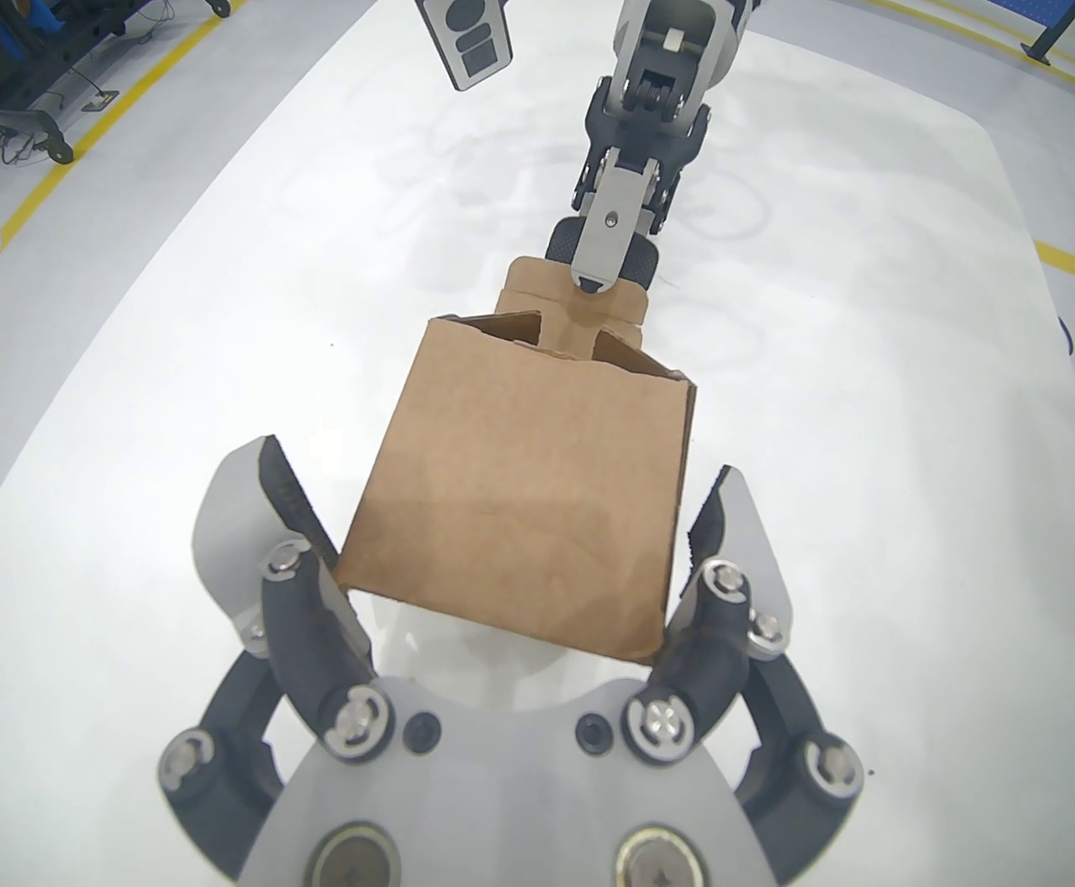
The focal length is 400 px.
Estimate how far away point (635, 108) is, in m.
0.154
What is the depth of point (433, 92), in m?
0.285
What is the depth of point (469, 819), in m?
0.048
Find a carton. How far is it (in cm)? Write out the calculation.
Pixel: (521, 503)
Edge pixels: (386, 435), (678, 513)
Span in pixels = √((678 − 386)² + (513 − 435)²) = 302 px
Actual span ≈ 7.9 cm
Distance = focal length × actual span ÷ span in pixels = 400 × 7.9 ÷ 302 = 10.5 cm
